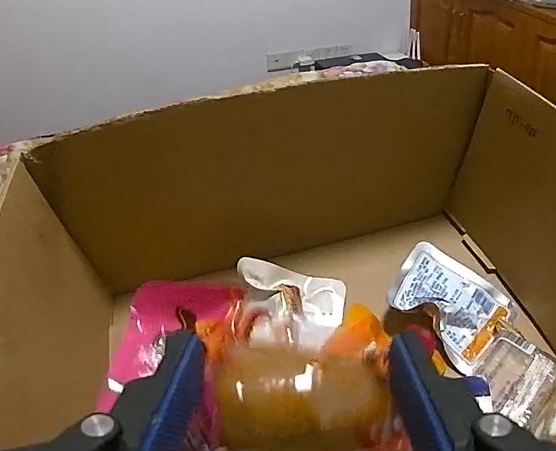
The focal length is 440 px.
Of the surface at (508, 443) and the surface at (386, 49), which has the smaller depth?
[1] the surface at (386, 49) [2] the surface at (508, 443)

[2]

Of the surface at (111, 447) and the surface at (232, 8), which has the smaller depth?
[1] the surface at (232, 8) [2] the surface at (111, 447)

[2]

Of the surface at (413, 53) and the surface at (93, 96), which has the smaller depth?
[1] the surface at (413, 53) [2] the surface at (93, 96)

[2]

Report the depth value at the surface at (450, 360).
[1] 23 cm [2] 16 cm

[1]

What distance is there between the surface at (232, 8) and the surface at (93, 96)?
[1] 36 cm [2] 18 cm [3] 71 cm [4] 142 cm

[3]

